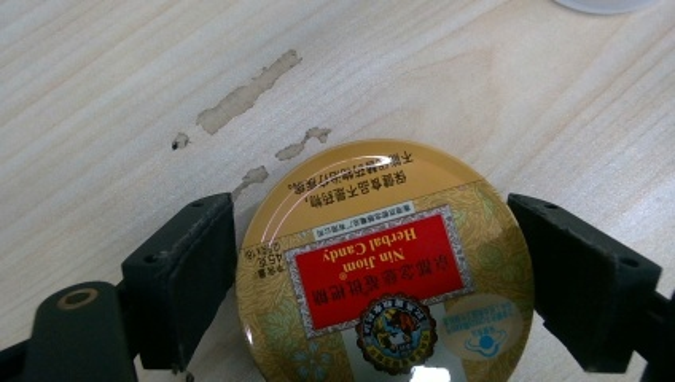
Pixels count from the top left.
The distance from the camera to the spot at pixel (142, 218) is 10.8 cm.
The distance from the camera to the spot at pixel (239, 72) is 11.2 cm.
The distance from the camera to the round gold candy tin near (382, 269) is 8.1 cm.
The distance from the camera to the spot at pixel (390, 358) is 7.9 cm.
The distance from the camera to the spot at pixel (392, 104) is 10.9 cm.
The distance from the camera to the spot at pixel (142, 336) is 6.3 cm.
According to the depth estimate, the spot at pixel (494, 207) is 8.2 cm from the camera.
